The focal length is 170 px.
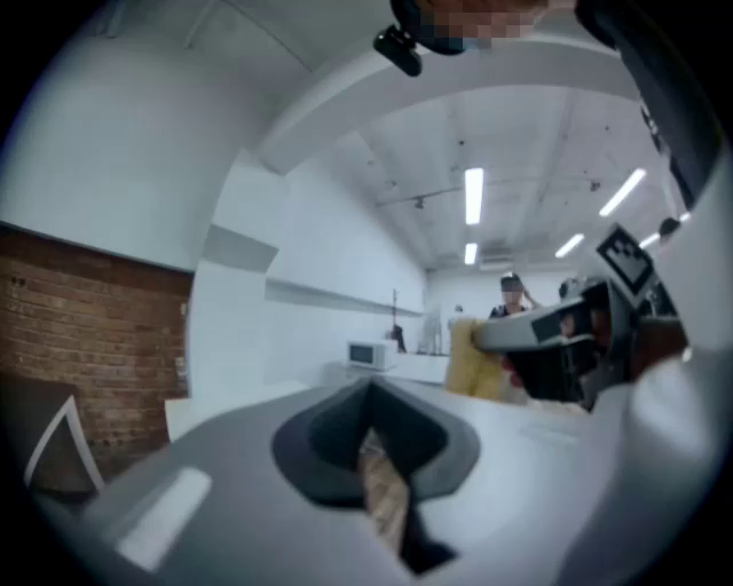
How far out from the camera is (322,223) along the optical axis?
1.550m

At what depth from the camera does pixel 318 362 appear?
1.563 m

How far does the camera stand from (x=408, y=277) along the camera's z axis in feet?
12.354

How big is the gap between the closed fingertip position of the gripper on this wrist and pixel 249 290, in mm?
1064

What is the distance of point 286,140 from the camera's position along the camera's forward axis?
0.725 meters

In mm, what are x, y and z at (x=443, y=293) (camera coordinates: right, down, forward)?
(2441, 38, 5241)

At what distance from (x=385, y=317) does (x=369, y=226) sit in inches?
60.64

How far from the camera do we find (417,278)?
447.4cm

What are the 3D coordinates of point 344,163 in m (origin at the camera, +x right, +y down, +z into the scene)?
(-0.294, -1.645, 1.877)

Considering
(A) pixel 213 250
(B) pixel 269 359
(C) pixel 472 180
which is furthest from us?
(C) pixel 472 180

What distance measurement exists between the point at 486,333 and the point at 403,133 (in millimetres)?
2489

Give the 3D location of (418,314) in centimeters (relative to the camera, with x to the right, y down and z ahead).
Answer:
(136.3, 58.2, 446.0)

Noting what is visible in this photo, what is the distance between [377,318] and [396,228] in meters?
1.949

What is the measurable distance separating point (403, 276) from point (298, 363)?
8.898ft

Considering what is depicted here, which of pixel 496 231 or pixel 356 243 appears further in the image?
pixel 496 231

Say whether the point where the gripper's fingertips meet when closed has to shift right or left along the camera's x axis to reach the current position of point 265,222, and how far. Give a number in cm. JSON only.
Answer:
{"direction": "left", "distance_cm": 58.9}

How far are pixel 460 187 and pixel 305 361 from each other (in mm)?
2948

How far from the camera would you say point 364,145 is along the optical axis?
161.2cm

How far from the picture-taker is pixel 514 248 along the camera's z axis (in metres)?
4.071

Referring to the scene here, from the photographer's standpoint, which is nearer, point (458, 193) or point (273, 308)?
point (273, 308)

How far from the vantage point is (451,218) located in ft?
10.554

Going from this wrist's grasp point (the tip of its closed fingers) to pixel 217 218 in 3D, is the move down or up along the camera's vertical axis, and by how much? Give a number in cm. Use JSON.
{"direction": "up", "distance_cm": 40.6}

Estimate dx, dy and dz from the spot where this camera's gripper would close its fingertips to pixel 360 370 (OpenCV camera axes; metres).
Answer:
(-0.074, 0.671, 1.407)

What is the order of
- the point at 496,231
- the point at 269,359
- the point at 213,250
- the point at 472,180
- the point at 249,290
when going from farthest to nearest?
the point at 496,231 → the point at 472,180 → the point at 269,359 → the point at 249,290 → the point at 213,250

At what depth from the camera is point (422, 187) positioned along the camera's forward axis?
2476 mm

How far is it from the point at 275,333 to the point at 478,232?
4.509 metres
